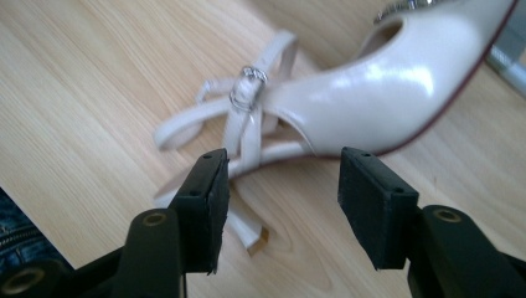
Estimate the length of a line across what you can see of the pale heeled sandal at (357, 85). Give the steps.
True size ≈ 19.0 cm
Edge pixels: (155, 136), (483, 55)
Size in the image = √((483 − 155)² + (136 − 55)²) = 338 px
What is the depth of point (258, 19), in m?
0.20
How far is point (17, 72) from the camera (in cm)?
20.0
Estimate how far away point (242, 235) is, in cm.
16.7
